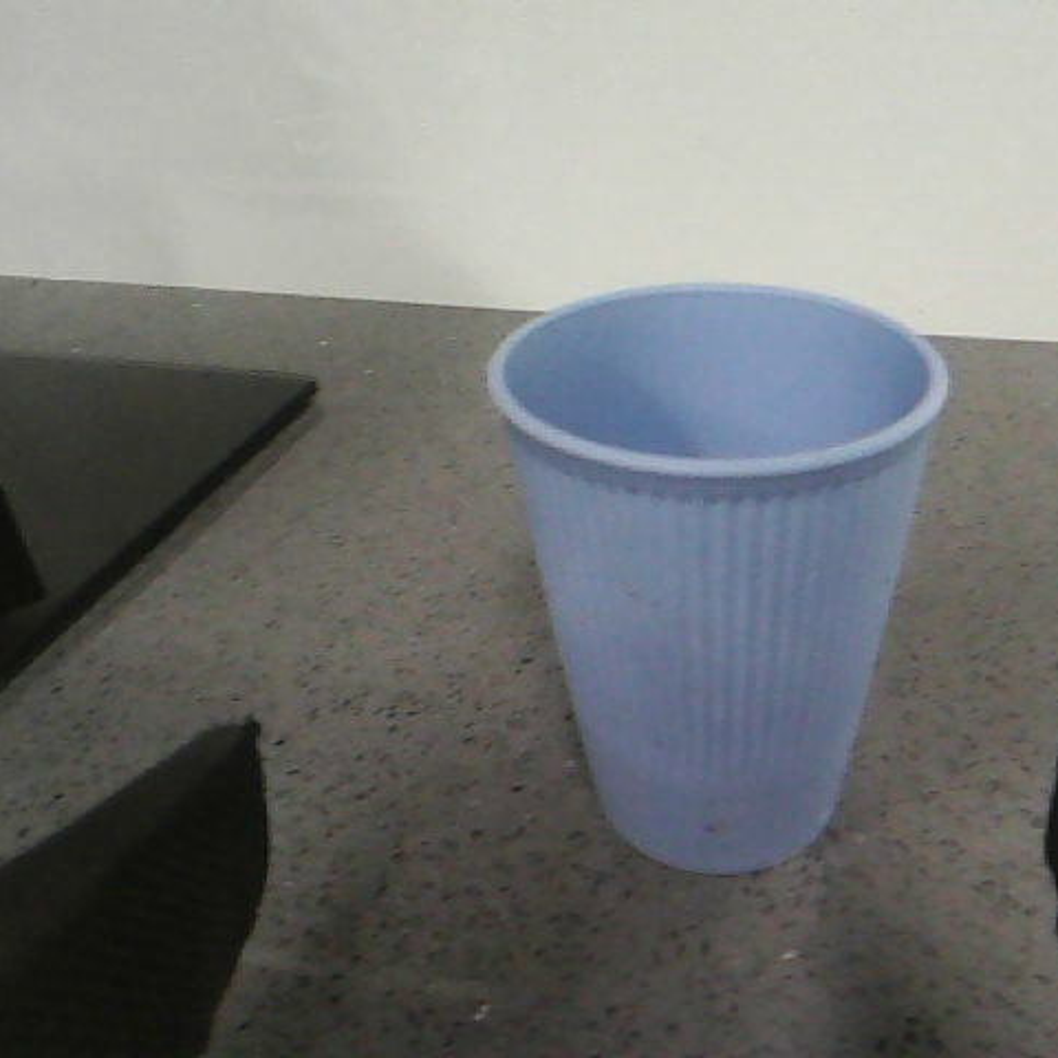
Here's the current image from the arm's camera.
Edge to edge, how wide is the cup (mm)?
67
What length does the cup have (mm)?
115
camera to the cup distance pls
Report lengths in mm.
171
